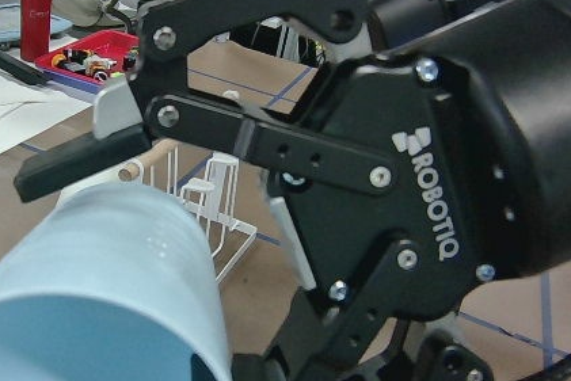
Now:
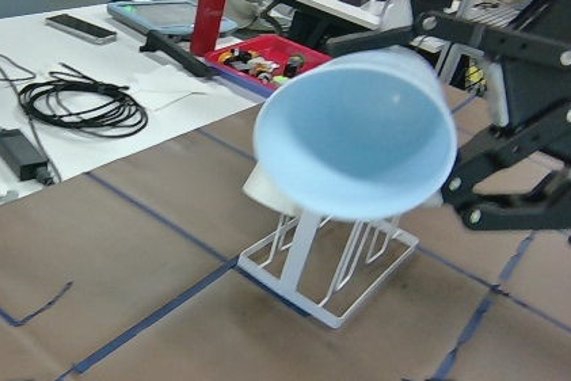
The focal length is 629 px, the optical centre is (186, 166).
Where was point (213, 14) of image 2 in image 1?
[39, 15]
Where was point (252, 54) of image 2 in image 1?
[88, 53]
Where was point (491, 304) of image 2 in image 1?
hidden
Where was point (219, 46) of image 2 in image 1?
[52, 49]
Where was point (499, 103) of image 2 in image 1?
moved
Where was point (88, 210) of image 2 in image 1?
out of view
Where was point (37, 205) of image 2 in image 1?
out of view
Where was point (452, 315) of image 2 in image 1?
hidden
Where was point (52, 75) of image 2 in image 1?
out of view
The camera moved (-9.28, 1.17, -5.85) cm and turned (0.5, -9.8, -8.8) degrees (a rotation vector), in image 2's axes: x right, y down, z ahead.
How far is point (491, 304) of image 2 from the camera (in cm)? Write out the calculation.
In image 1: hidden, so can't triangulate
Depth by eye ≈ 74.7 cm
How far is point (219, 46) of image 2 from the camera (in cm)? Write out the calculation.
In image 1: (52, 49)
Lens distortion: small
Without the rotation = (52, 49) rotated by (-0.5, 9.8, 8.8) degrees = (180, 46)
Disparity in x = 180 - 219 = -39 px
Pixels from centre = 180 - 186 = -6 px
Depth = (focal length × move right - pixels from centre × move ahead) / disparity = (629 × (-9.28) - (-6) × (-5.85)) / (-39) = (-5837.12 - 35.1) / (-39) = -5872.22 / (-39) = 150.6 cm
